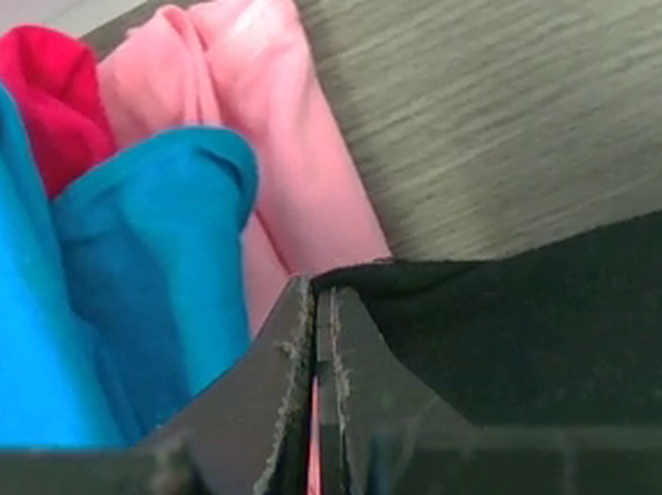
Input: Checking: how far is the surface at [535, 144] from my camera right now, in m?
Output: 0.228 m.
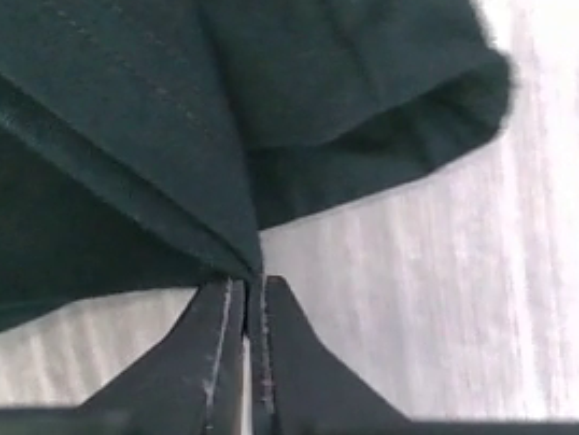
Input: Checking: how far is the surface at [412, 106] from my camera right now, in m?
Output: 0.166 m.
